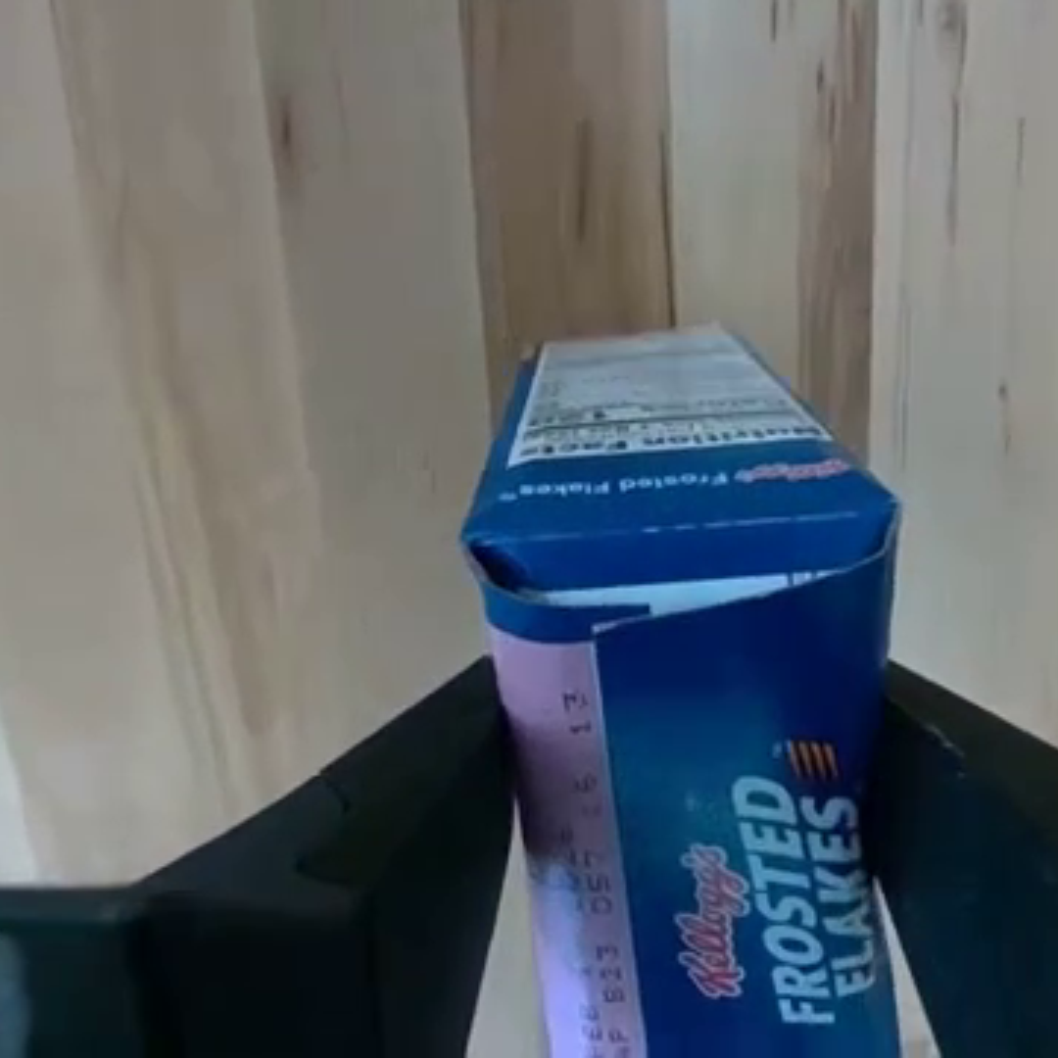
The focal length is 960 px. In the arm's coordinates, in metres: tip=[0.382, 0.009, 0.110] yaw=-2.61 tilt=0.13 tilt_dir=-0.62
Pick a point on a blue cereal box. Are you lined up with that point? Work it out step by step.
Blue cereal box: pixel (677, 524)
Going straight down, the gripper lands at: (696, 703)
Offset right in the image ≈ -0.003 m
Offset up in the image ≈ 0.026 m
Image right, in the arm's axes = (cos(yaw), sin(yaw)) = (cos(-2.61), sin(-2.61)) = (-0.862, -0.507)
Image up, in the arm's axes = (-sin(yaw), cos(yaw)) = (0.507, -0.862)
Move = offset right · image right + offset up · image up = -0.003 · (-0.862, -0.507) + 0.026 · (0.507, -0.862) = (0.016, -0.021) m
New position = tip + move = (0.382, 0.009) + (0.016, -0.021) = (0.398, -0.012) m
Distance to move = √(0.016² + (-0.021)²) = 0.026 m
Lined up (within 0.02 m)? 0.026 ≥ 0.02, so no
